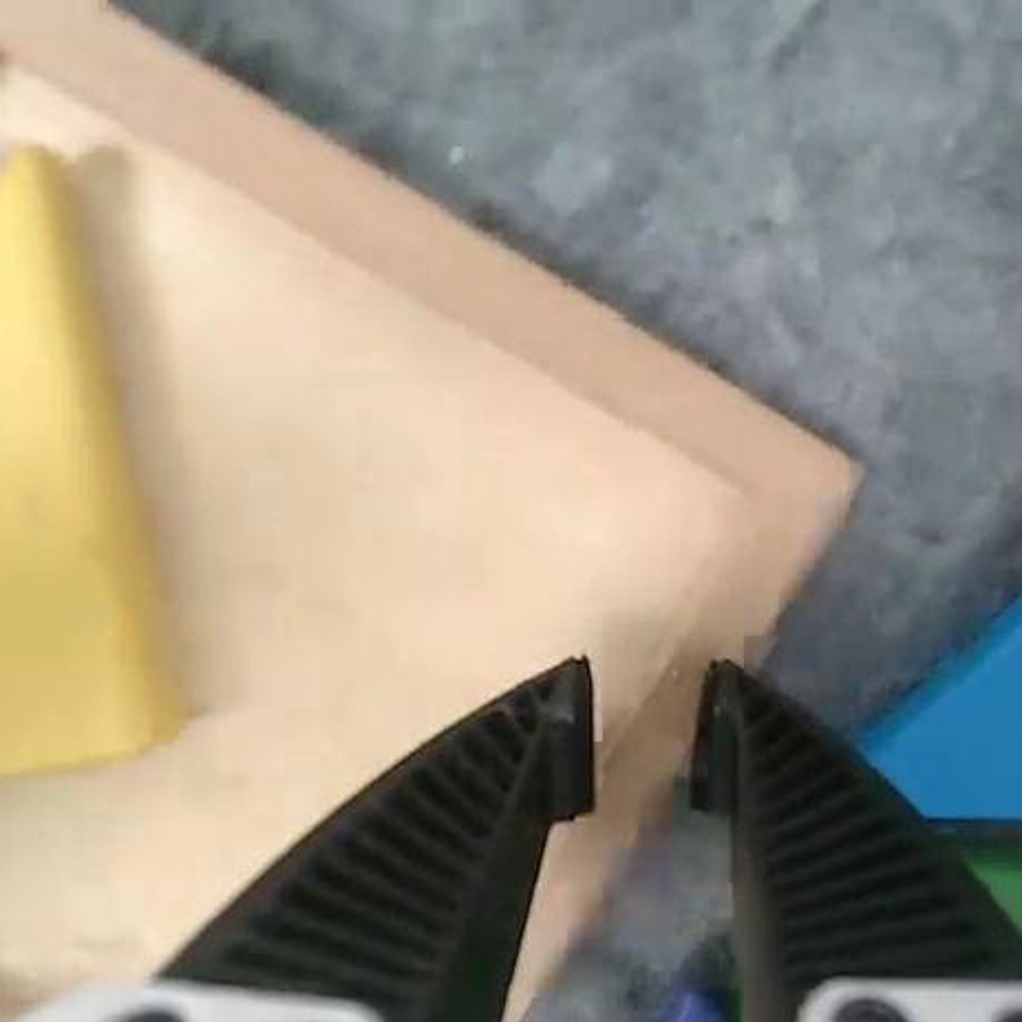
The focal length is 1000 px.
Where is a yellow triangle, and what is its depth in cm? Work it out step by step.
Position in the image: (47, 645)
Edge pixels: (56, 160), (56, 767)
Size in the image = 767 - 160 = 607 px
True size ~ 7.4 cm
Distance from the camera = focal length * true size / size in the image = 1000 * 7.4 / 607 = 12.2 cm
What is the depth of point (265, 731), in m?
0.134
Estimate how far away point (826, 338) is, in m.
0.119
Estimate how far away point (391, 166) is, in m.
0.118
